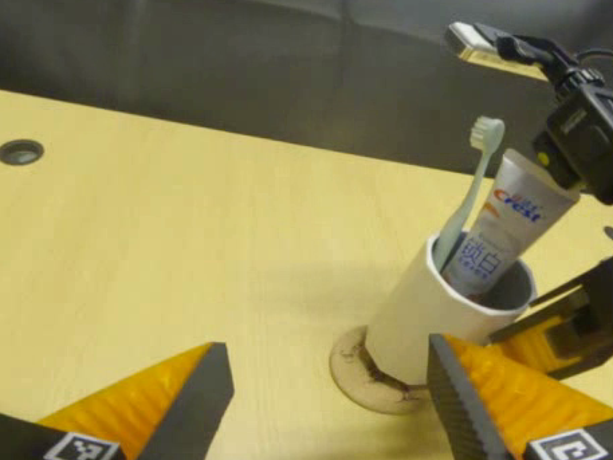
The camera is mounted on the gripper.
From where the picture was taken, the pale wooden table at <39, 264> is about 0.32 m away.
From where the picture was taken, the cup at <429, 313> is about 0.26 m away.
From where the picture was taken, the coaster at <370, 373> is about 0.32 m away.
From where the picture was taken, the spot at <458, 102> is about 0.75 m away.
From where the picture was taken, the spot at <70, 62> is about 0.66 m away.
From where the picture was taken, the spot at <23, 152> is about 0.44 m away.
